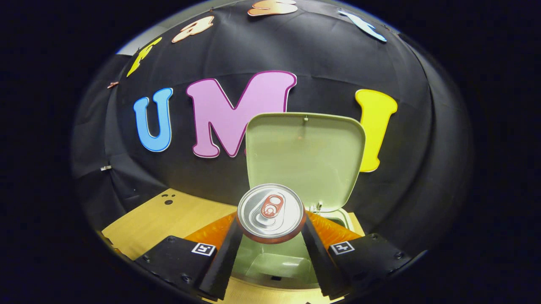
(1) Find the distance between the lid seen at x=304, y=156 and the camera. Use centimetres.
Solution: That's 20.6 centimetres.
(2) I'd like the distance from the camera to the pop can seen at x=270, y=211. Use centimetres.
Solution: I'd say 10.4 centimetres.
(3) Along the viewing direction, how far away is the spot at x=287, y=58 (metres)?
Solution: The depth is 0.274 metres.
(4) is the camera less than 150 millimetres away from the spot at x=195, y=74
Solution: No
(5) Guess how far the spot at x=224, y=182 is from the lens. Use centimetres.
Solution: About 50.3 centimetres.
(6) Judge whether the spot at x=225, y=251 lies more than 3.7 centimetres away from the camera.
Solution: Yes
